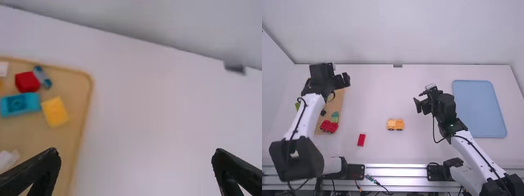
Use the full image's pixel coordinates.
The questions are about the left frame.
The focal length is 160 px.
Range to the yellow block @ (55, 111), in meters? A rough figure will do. 0.28 m.
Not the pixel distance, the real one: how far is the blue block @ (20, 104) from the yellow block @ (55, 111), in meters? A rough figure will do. 0.06 m.
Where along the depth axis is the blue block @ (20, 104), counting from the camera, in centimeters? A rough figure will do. 27 cm.
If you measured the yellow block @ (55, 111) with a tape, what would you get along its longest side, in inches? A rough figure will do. 2 in.
